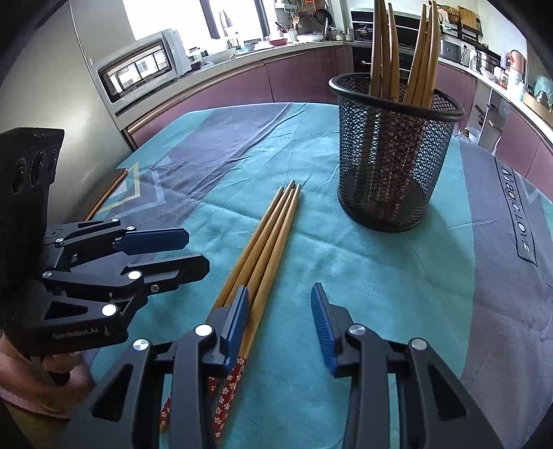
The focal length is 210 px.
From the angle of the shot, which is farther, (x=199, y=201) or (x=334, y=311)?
(x=199, y=201)

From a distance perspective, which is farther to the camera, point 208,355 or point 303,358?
point 303,358

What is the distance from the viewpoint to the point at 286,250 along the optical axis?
0.152 metres

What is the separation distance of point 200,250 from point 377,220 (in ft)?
0.459

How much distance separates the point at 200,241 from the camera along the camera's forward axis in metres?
0.171

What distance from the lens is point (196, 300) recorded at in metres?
0.140

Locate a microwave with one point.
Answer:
(138, 69)

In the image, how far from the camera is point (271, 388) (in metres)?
0.098

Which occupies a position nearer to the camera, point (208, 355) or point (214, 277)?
point (208, 355)

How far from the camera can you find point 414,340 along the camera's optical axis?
6.5 centimetres

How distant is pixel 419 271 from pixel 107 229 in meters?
0.228

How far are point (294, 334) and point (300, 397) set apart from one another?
0.039 m

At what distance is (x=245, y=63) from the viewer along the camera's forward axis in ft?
2.216

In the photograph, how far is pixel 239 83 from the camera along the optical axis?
2.317 ft

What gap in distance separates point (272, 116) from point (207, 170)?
0.452ft

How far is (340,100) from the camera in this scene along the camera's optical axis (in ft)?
0.342

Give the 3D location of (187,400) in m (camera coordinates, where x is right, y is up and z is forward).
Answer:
(-0.025, -0.046, 0.043)

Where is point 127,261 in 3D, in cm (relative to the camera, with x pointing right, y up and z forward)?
(-15.1, -2.3, 17.5)
